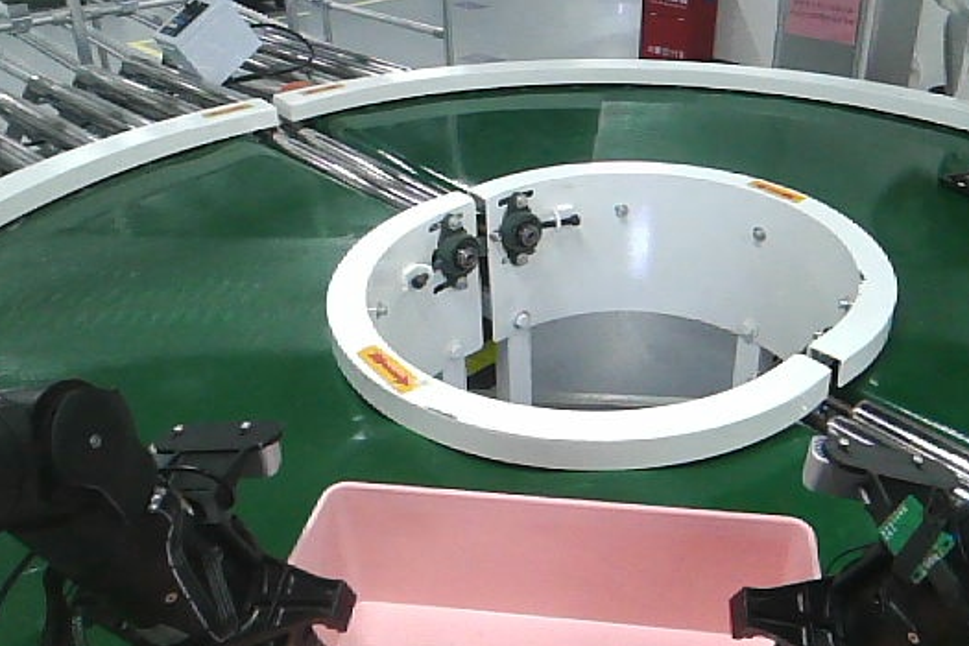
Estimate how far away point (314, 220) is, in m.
1.239
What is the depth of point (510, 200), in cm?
122.8
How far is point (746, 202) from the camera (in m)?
1.229
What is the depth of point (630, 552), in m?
0.607
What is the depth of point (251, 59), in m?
1.982
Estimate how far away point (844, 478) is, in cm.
49.4
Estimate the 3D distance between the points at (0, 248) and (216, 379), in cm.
46.0
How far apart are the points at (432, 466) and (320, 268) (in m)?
0.406
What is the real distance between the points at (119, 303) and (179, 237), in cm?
18.9
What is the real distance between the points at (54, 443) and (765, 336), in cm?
102.7
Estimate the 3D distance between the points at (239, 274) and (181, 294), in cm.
7.0
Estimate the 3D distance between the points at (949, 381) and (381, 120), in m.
1.099
